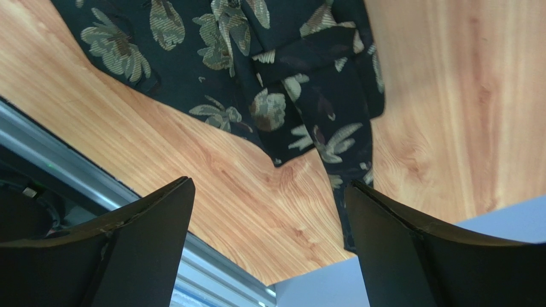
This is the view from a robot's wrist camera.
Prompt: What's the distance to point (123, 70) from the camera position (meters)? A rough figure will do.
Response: About 0.16 m.

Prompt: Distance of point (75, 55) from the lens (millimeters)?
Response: About 152 mm.

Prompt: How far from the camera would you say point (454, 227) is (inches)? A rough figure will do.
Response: About 3 in.

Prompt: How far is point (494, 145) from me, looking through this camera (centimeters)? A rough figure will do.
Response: About 21 cm.

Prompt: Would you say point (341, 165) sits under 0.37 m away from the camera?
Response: Yes.

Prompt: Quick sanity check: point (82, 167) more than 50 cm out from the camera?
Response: No.

